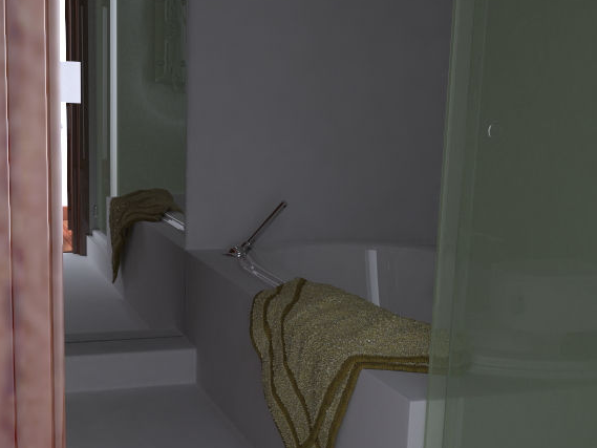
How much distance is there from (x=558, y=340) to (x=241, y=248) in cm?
197

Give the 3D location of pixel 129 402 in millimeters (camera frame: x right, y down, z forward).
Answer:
(-561, 592, 3057)

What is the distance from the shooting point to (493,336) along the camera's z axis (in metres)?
1.61

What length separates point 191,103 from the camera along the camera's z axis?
3.34 metres

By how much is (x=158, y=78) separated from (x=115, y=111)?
190 mm

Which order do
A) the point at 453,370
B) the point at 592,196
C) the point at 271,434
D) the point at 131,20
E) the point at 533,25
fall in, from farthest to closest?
the point at 131,20
the point at 271,434
the point at 453,370
the point at 533,25
the point at 592,196

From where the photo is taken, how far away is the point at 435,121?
3697mm

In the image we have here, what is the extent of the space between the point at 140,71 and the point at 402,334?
1598 millimetres

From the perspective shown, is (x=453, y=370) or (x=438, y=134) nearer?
(x=453, y=370)

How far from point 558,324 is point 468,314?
0.27 metres

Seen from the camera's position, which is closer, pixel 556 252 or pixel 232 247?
pixel 556 252

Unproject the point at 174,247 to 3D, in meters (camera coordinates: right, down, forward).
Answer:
(-0.45, 0.08, 3.37)

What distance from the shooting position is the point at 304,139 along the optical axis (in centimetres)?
351

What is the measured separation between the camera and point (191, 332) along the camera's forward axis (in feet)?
11.0

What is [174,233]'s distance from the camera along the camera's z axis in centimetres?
336

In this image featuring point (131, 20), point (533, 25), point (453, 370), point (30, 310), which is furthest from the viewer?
point (131, 20)

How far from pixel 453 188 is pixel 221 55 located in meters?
1.82

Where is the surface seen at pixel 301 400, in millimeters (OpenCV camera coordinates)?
(8, 425, 2222)

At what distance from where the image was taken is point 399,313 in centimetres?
343

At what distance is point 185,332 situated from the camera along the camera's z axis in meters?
3.43

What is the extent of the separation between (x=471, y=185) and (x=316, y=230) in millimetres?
1923

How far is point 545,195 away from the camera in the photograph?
1.47 m

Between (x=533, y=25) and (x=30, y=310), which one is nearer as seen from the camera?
(x=30, y=310)
